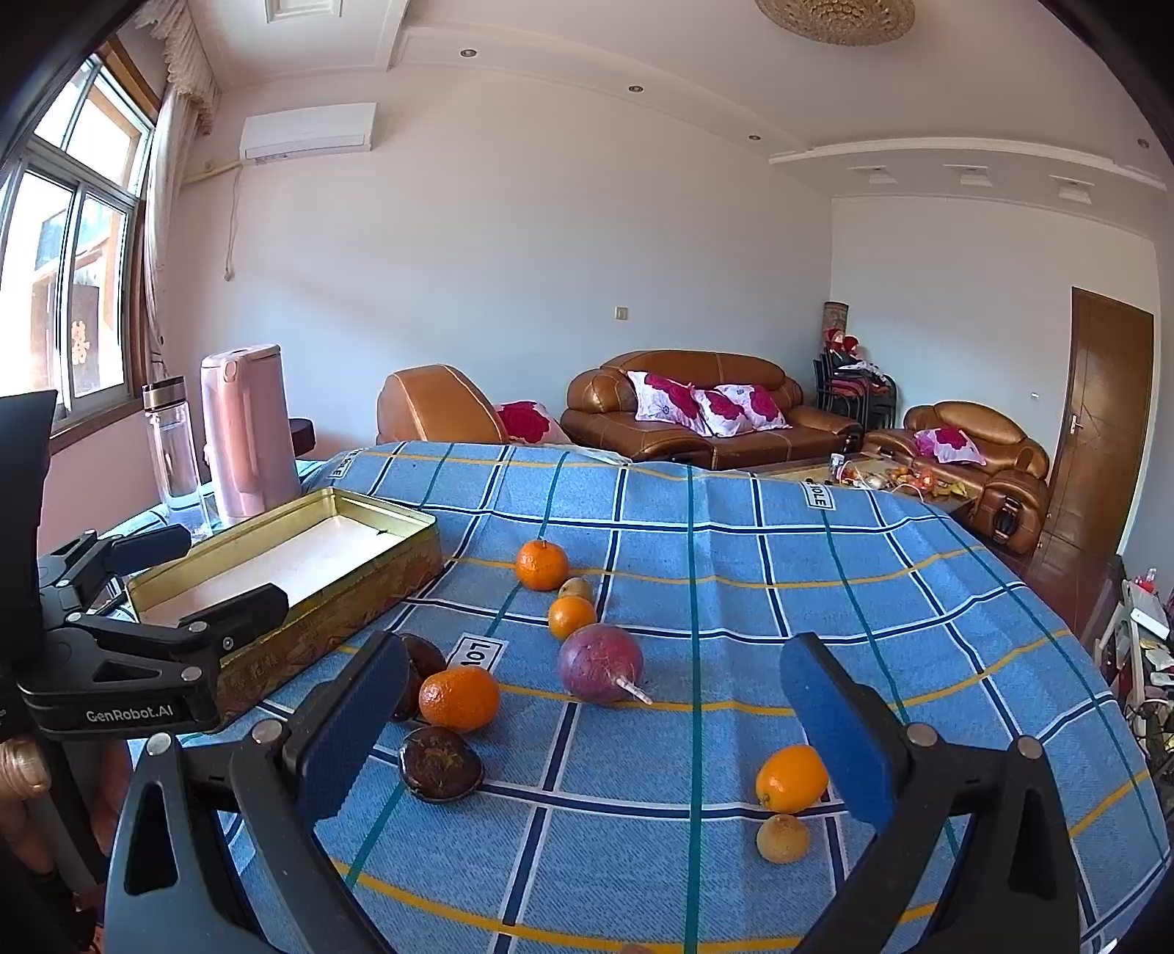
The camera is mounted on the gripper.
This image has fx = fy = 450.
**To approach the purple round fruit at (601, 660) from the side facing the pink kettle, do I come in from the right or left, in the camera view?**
Left

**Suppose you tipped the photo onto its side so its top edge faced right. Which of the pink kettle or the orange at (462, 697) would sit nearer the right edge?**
The pink kettle

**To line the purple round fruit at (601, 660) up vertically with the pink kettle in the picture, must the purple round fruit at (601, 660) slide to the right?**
No

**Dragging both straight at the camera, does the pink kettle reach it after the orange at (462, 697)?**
Yes

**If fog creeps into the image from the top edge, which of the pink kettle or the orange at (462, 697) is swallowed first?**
The pink kettle

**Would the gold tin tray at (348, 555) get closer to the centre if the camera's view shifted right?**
No

